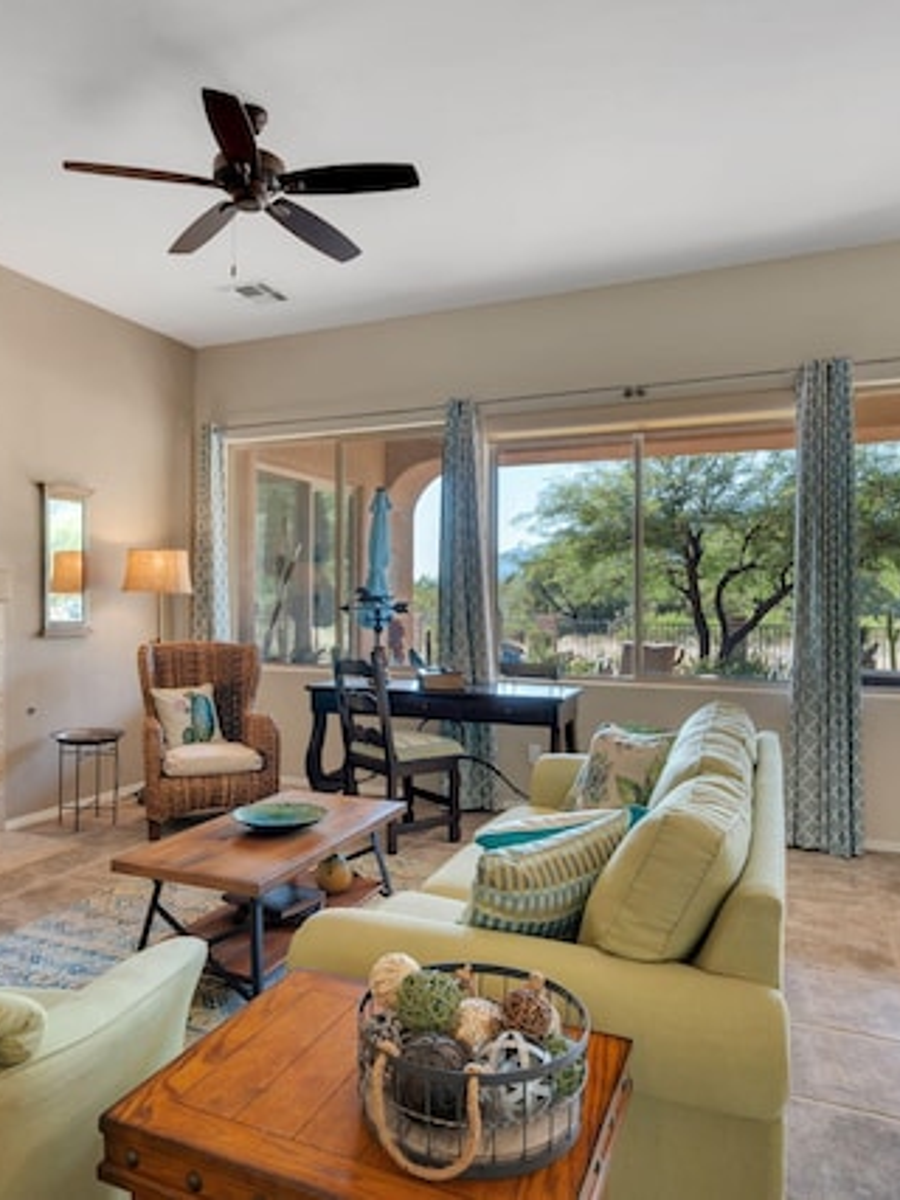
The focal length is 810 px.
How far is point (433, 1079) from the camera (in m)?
1.022
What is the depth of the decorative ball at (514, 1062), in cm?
102.3
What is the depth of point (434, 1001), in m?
1.122
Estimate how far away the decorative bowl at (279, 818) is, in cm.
297.1
